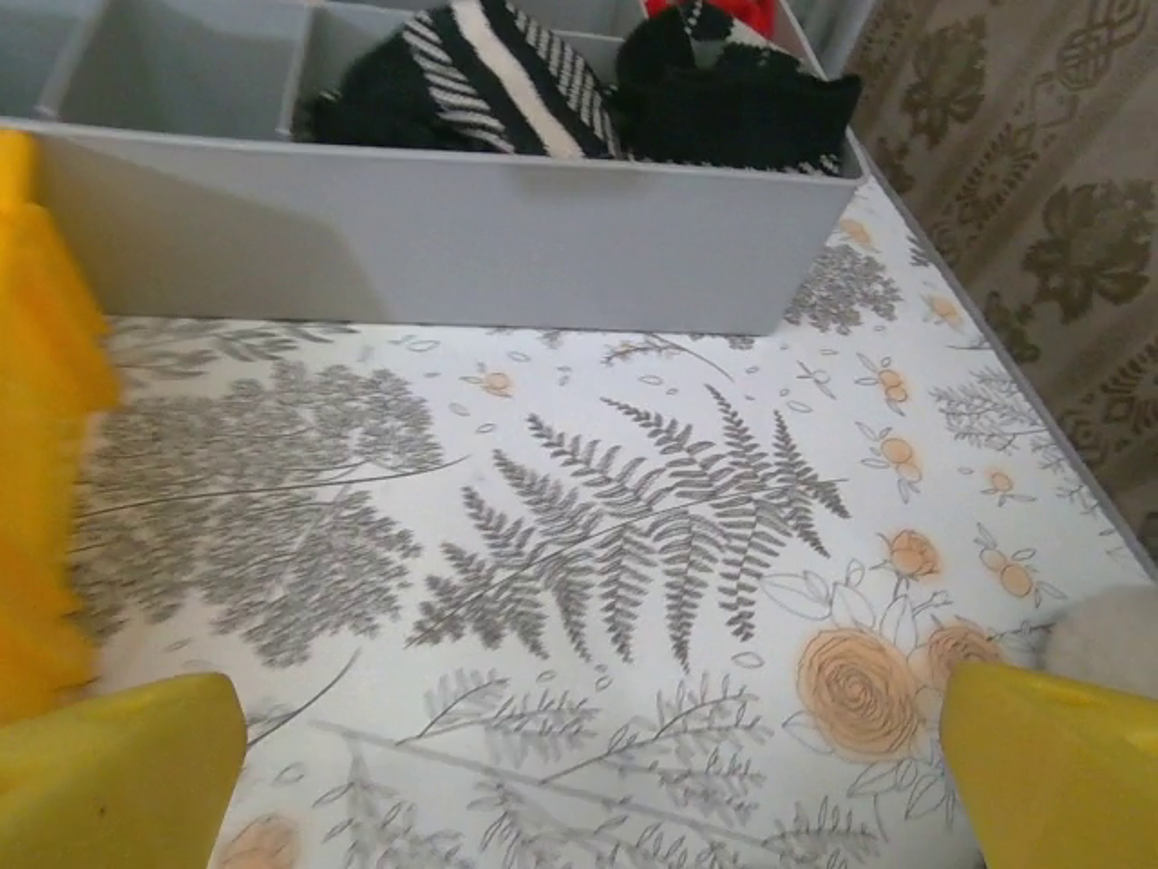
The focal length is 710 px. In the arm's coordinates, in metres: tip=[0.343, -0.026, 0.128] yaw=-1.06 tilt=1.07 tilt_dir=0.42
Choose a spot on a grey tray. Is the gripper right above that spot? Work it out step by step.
Grey tray: at (455, 238)
Going straight down, the gripper lands at: (526, 822)
Offset right in the picture: about -0.033 m
Offset up in the picture: about 0.164 m
Picture right, in the arm's axes = (cos(yaw), sin(yaw)) = (cos(-1.06), sin(-1.06)) = (0.489, -0.872)
Picture up, in the arm's axes = (-sin(yaw), cos(yaw)) = (0.872, 0.489)
Move = offset right * picture right + offset up * picture up = -0.033 * (0.489, -0.872) + 0.164 * (0.872, 0.489) = (0.127, 0.109) m
Goal = tip + move = (0.343, -0.026) + (0.127, 0.109) = (0.470, 0.083) m
Distance to move = sqrt(0.127^2 + 0.109^2) = 0.167 m
Lined up (within 0.02 m)? 0.167 >= 0.02, so no
